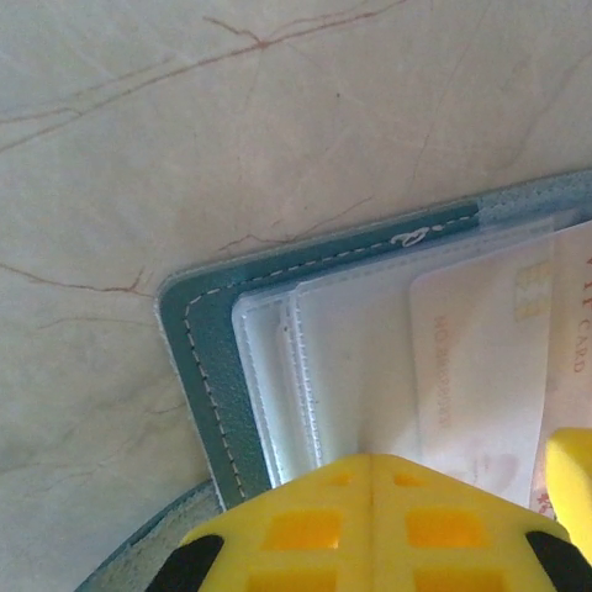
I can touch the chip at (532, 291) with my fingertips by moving 3.1 cm to the right, 3.3 cm up and 1.6 cm forward.
